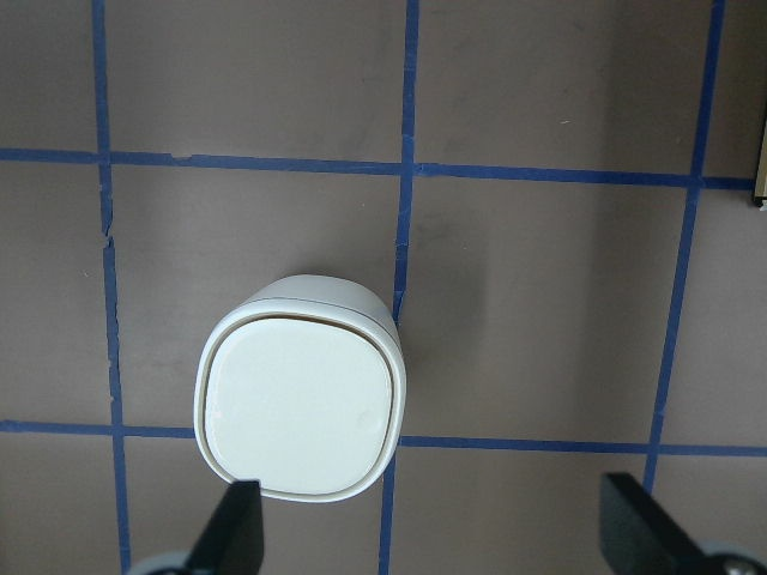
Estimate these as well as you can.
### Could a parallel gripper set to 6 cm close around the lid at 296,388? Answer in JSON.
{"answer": false}

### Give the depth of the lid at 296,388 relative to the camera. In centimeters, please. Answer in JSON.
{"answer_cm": 34.1}

